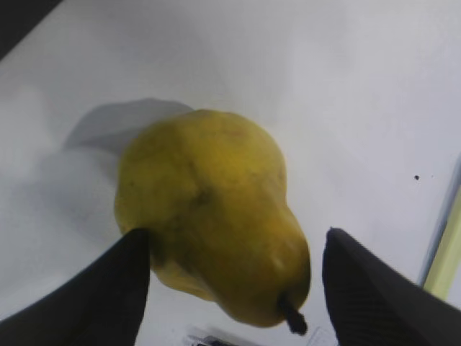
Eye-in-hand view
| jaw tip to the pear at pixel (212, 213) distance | 0.026 m |
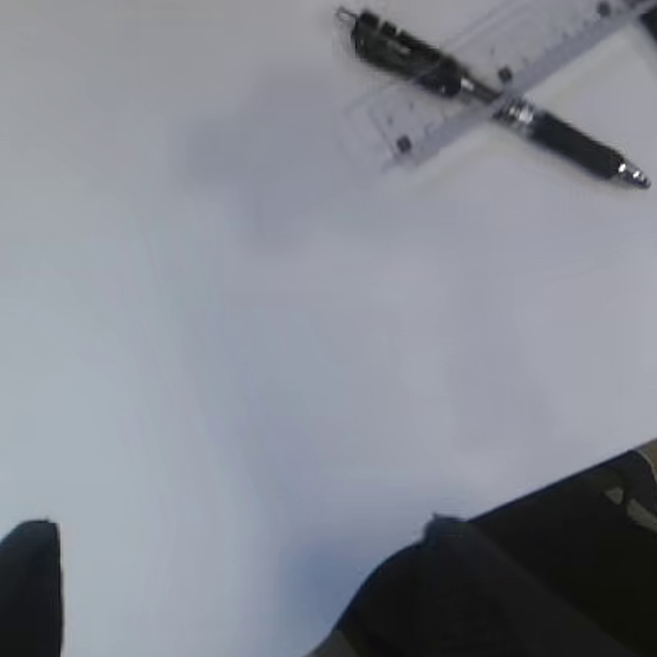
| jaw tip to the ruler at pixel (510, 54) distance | 0.301 m |
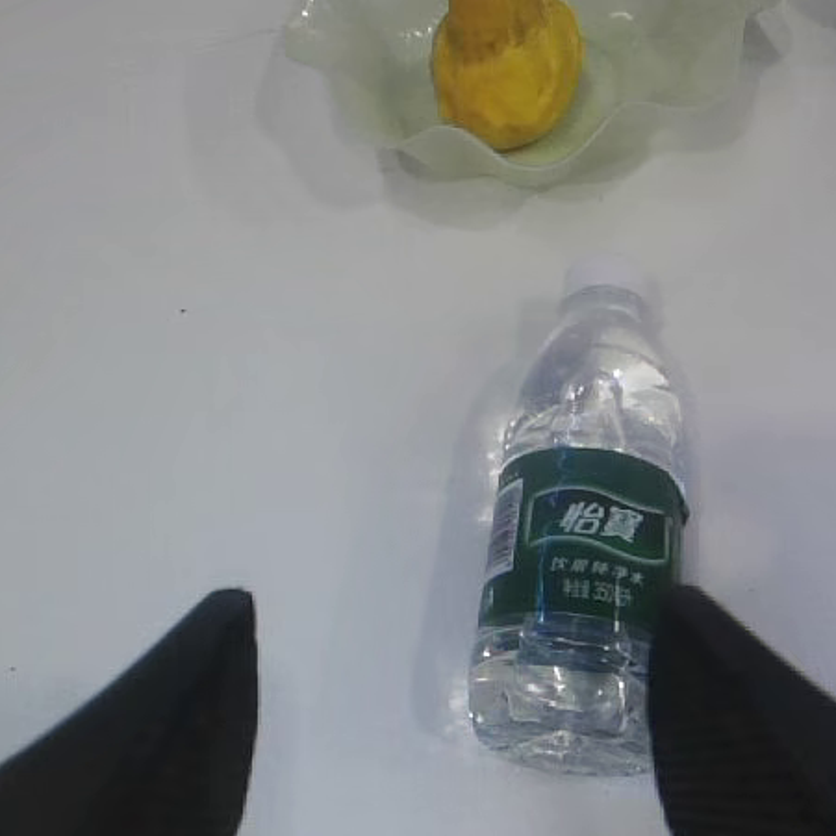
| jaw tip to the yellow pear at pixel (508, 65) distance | 0.323 m |
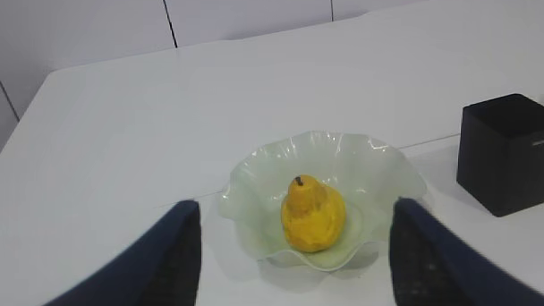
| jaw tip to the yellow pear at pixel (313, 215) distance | 0.322 m |
